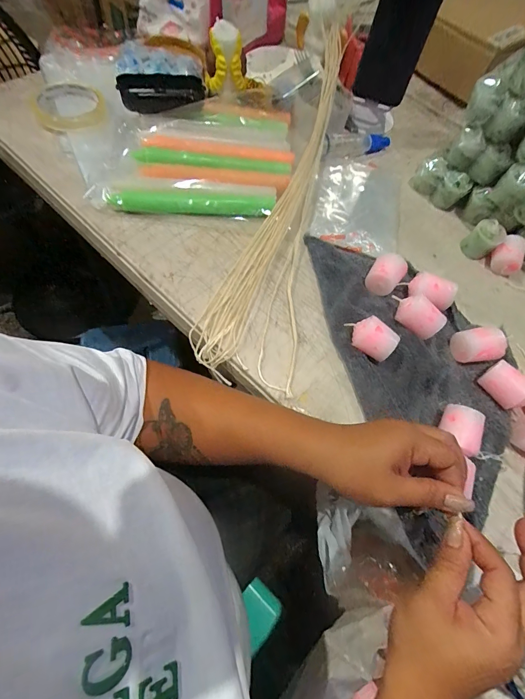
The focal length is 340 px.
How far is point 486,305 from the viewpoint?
0.443 metres

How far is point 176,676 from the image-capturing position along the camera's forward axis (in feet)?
0.589

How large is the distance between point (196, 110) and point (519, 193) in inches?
16.67

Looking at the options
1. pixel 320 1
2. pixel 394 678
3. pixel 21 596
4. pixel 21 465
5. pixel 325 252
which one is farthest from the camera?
pixel 320 1

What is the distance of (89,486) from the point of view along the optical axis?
189mm

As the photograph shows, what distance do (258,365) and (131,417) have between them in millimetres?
135

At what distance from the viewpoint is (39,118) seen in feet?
1.536

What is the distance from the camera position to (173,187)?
42.2 centimetres

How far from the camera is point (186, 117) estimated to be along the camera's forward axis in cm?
44.8

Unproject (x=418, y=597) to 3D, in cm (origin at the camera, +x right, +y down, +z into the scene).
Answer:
(10.4, 16.5, 22.7)

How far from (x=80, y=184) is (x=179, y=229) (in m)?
0.140

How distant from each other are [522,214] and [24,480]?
56.4 cm

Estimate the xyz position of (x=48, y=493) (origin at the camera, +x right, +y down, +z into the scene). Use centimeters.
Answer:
(-10.6, 7.2, 17.0)

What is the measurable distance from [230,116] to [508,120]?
343 mm

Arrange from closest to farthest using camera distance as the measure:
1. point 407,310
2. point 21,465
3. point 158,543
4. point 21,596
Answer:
point 21,596, point 21,465, point 158,543, point 407,310

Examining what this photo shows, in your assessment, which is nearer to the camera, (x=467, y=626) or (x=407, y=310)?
(x=467, y=626)

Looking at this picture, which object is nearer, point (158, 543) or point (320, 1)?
point (158, 543)

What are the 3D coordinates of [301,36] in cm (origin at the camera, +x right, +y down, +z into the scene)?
(6.9, -55.4, 60.4)

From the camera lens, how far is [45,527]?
0.160 meters

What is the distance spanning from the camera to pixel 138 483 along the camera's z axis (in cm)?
20.8

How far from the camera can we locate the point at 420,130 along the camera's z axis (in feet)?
1.957

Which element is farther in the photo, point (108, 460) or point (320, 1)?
point (320, 1)

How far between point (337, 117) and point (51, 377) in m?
0.516
